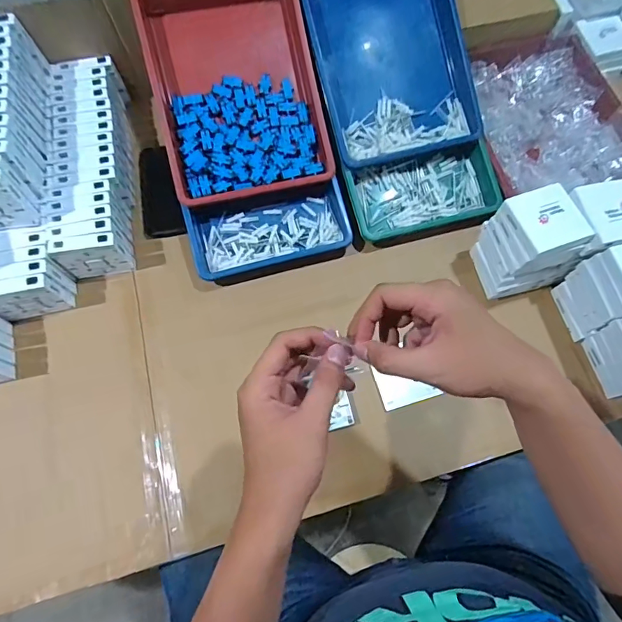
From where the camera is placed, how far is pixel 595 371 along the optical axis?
2.003ft

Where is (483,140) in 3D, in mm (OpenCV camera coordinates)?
(278, -274, 680)

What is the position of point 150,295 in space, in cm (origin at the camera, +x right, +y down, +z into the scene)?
(-24.1, -2.4, 67.0)

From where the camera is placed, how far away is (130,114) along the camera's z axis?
0.761 meters

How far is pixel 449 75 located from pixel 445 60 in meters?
0.025

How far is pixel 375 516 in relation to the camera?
1238mm

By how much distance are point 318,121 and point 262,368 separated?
467mm

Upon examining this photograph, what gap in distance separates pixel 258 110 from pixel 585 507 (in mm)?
636

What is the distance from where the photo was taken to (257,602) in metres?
0.316

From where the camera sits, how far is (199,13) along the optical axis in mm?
655

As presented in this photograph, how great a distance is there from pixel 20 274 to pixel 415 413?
22.16 inches

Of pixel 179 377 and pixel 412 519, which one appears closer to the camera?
pixel 179 377

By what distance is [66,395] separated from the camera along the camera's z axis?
627mm

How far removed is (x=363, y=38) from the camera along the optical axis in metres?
0.682

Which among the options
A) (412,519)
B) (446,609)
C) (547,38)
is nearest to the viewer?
(446,609)

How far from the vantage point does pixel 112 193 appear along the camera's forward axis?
0.643 metres

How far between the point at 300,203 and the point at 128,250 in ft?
0.883

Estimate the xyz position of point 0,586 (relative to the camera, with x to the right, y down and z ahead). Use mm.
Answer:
(-367, 325, 548)

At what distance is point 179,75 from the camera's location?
2.140 ft

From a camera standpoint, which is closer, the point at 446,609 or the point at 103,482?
the point at 446,609

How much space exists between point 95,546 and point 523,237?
659 millimetres

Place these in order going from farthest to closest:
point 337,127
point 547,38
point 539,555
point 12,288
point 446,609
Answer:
point 547,38
point 337,127
point 12,288
point 539,555
point 446,609
